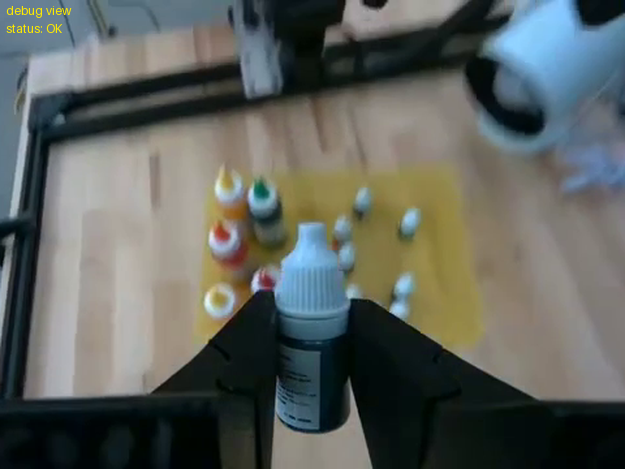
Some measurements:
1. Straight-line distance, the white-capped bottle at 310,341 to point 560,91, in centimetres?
41.7 centimetres
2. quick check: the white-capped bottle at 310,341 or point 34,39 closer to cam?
The white-capped bottle at 310,341
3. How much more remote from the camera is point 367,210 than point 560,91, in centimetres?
8.9 centimetres
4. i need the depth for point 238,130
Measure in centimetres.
55.1 centimetres
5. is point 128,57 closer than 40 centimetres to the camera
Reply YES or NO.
NO
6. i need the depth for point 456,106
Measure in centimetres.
55.7 centimetres
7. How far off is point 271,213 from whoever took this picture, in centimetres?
40.6 centimetres
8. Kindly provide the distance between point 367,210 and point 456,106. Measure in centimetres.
19.3 centimetres
